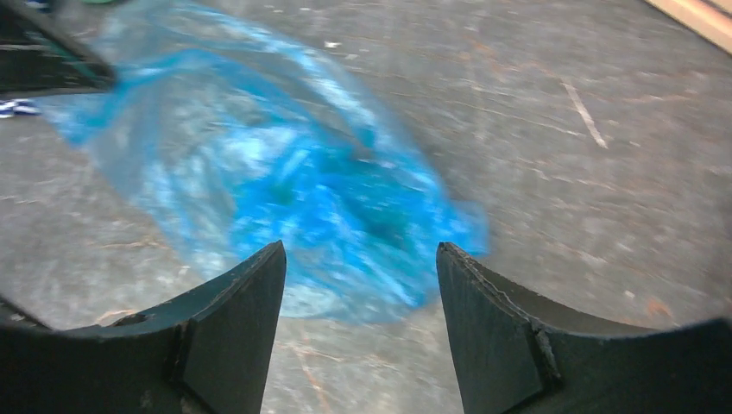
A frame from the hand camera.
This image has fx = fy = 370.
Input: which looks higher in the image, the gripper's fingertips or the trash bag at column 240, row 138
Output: the trash bag at column 240, row 138
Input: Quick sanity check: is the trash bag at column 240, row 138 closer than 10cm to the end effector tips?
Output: no
